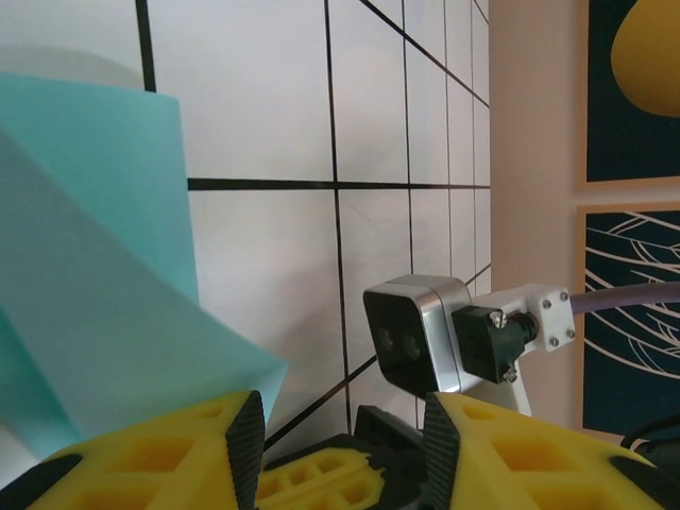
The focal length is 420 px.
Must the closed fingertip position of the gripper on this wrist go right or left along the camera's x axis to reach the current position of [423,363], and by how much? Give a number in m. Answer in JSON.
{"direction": "right", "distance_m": 0.028}

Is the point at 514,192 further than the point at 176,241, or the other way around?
the point at 514,192

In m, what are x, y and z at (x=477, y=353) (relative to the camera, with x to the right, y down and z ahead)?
(0.046, 0.032, 0.138)

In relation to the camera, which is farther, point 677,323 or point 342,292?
point 677,323

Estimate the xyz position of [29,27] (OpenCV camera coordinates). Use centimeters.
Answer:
(-6.8, -5.1, 9.2)

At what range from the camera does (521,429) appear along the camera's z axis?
0.238 ft

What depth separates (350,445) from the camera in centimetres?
16.3

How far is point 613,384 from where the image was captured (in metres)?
0.562

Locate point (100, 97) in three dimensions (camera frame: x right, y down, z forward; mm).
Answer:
(-60, -40, 105)

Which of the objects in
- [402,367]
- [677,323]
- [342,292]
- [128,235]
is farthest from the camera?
[677,323]

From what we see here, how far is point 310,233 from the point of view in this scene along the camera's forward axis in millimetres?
188

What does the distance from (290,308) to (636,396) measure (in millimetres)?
584

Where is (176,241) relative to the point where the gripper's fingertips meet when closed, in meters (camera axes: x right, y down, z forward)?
(-0.050, -0.039, 0.032)

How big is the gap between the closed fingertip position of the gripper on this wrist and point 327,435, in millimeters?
122

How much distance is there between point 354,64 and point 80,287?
0.588 feet

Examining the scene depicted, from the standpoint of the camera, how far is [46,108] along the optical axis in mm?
94

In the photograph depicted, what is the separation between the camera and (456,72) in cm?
39.4

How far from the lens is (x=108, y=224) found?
107 mm

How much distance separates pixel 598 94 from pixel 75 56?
593mm

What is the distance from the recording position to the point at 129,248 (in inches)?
4.28

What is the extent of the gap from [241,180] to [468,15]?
39.4 centimetres

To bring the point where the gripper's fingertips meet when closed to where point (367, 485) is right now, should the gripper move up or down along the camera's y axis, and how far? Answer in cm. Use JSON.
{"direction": "down", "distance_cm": 4.0}

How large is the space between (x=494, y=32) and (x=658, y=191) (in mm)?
290

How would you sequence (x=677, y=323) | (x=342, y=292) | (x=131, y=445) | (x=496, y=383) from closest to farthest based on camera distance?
(x=131, y=445), (x=496, y=383), (x=342, y=292), (x=677, y=323)

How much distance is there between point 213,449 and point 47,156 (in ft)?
0.248

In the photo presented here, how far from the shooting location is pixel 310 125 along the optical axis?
18.6 cm

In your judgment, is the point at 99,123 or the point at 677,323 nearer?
the point at 99,123
